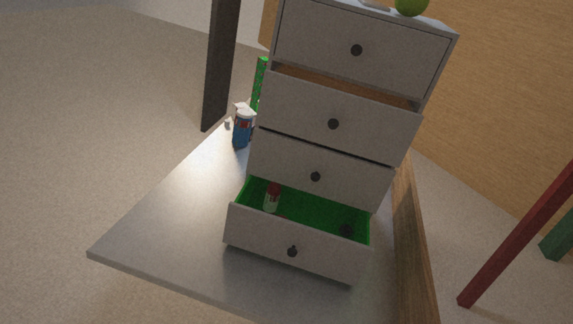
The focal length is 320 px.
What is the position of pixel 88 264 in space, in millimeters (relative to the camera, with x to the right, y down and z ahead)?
(-1046, 540, 1709)

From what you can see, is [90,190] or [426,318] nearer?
[426,318]

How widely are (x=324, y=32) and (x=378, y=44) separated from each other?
0.430 feet

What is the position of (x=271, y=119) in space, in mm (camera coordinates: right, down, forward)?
(-37, -108, 829)

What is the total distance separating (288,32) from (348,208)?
592mm

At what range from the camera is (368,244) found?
0.860 metres

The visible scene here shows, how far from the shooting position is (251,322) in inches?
64.57

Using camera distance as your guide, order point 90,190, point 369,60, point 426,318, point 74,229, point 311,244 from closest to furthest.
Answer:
point 426,318, point 369,60, point 311,244, point 74,229, point 90,190

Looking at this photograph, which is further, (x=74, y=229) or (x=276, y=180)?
(x=74, y=229)

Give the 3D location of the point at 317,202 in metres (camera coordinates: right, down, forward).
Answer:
(0.106, 0.136, 1.095)

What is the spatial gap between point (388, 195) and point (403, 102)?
1.601ft

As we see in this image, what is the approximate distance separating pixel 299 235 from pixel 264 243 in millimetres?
104

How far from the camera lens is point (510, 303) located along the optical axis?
84.16 inches

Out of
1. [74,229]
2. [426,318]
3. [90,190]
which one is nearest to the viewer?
[426,318]

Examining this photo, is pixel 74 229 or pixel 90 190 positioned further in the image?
pixel 90 190

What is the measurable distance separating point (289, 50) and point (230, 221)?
0.469 m

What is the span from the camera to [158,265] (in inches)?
32.21

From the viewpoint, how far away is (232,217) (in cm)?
85.2

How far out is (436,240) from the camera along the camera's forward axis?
98.73 inches

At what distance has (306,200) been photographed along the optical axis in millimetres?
1102

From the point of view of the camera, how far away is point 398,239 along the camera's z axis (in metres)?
1.051

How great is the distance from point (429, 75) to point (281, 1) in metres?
0.395

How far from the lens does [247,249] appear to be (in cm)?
90.1
